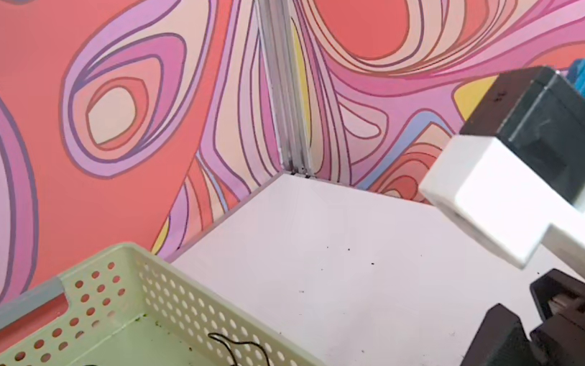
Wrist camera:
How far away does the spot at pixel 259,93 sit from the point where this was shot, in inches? 31.2 inches.
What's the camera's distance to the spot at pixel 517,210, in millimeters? 113 millimeters.
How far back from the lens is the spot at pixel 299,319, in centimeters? 54.4 centimeters.
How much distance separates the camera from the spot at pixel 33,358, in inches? 21.2 inches.
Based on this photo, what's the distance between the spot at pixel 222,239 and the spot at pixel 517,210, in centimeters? 60.0 centimeters.
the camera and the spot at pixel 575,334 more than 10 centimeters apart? Yes.
